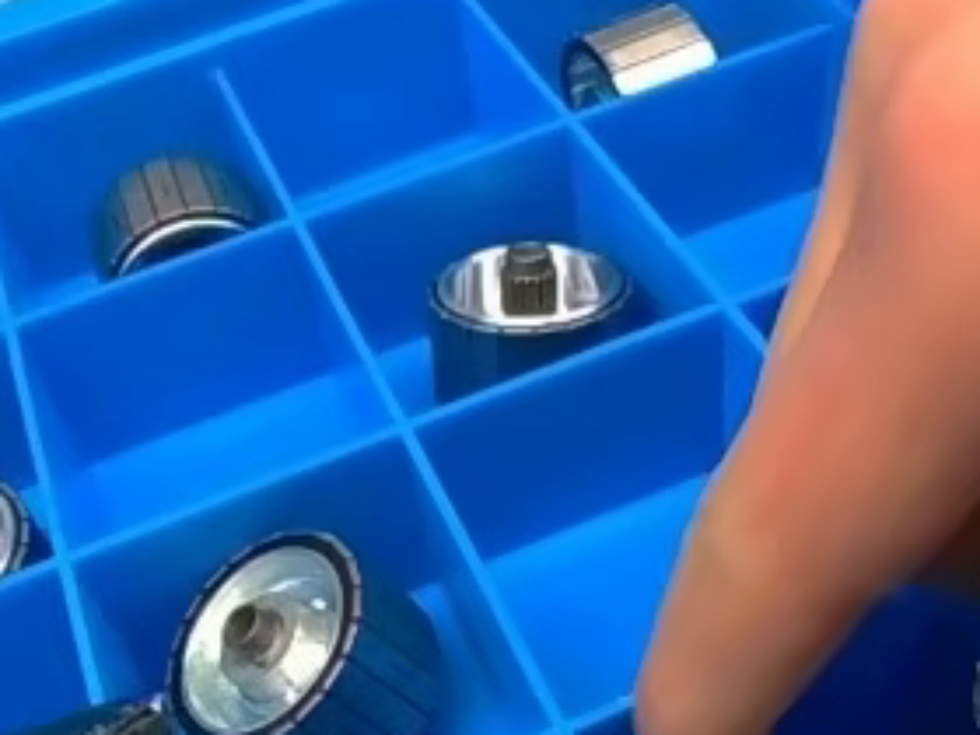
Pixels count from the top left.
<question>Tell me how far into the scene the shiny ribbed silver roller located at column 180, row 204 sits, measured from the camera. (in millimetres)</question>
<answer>Close to 240 millimetres.</answer>
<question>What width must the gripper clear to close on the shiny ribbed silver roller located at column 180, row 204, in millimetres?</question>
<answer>The shiny ribbed silver roller located at column 180, row 204: about 26 millimetres.</answer>
